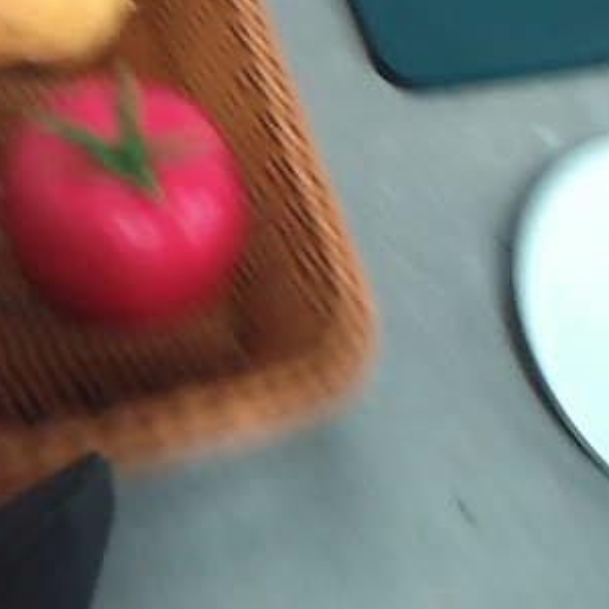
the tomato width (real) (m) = 0.075
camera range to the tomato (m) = 0.285
